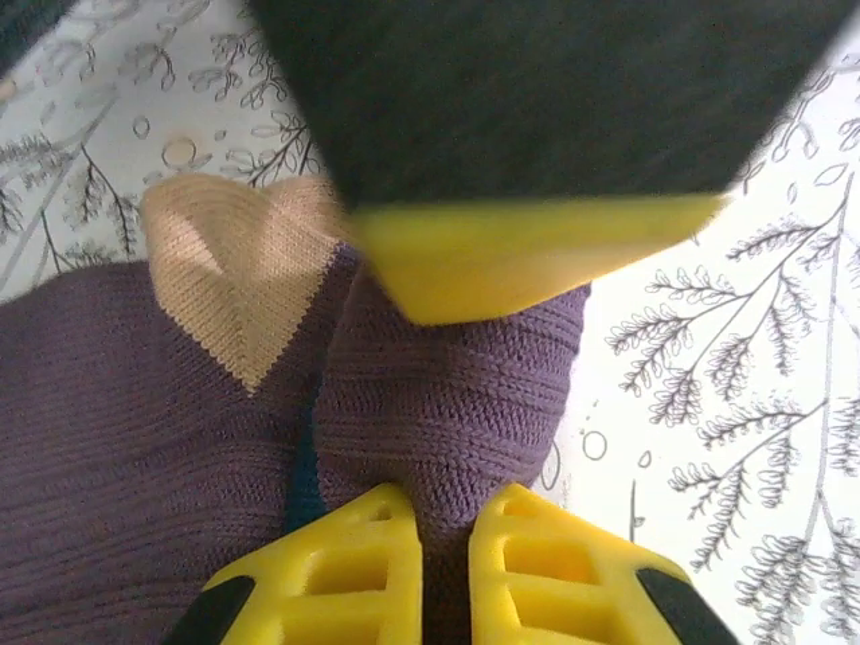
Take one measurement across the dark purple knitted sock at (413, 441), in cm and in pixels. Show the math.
Physical span ~ 4.1 cm
Edges: (315, 417), (538, 473)
Span in pixels = sqrt((538 - 315)**2 + (473 - 417)**2) = 230 px
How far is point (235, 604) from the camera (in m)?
0.060
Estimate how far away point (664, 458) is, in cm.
11.9
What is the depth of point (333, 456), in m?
0.092
